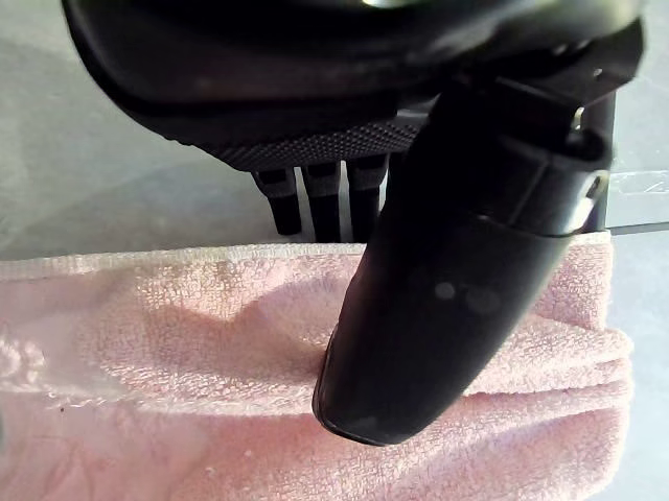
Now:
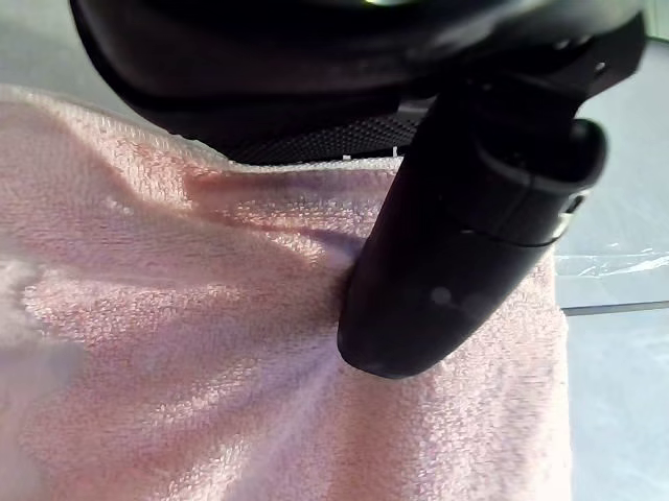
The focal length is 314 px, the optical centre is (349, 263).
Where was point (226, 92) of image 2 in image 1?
on the gripper
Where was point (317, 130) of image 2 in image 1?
on the gripper
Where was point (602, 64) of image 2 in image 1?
on the gripper
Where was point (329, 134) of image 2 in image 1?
on the gripper
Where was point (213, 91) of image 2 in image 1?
on the gripper
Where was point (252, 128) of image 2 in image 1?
on the gripper
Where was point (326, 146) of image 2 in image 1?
on the gripper
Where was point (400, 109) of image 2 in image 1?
on the gripper
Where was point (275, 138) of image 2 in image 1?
on the gripper
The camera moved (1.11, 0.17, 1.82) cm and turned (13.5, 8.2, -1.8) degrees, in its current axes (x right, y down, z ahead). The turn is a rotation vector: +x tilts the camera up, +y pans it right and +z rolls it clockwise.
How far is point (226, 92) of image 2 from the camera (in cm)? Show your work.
Same point in image 1: it moves with the camera, so can't triangulate
Depth by eye ≈ 4.9 cm
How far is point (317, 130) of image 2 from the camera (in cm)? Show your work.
Same point in image 1: it moves with the camera, so can't triangulate
Depth by eye ≈ 6.1 cm
